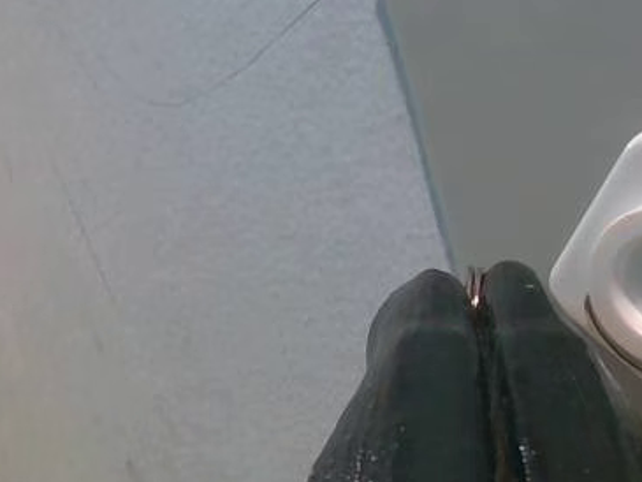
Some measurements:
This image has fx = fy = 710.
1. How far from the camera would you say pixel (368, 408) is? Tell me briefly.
Roughly 6.8 cm from the viewpoint.
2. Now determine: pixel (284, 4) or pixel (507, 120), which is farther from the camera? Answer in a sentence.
I think pixel (284, 4).
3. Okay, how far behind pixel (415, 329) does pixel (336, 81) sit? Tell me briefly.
9.7 cm farther.
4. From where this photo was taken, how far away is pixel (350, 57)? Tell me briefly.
16.9 cm.
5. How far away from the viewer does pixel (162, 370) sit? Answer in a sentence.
Its depth is about 27.7 cm.
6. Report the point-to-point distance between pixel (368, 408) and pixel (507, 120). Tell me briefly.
Close to 8.7 cm.
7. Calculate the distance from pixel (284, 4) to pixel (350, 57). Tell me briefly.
2.7 cm
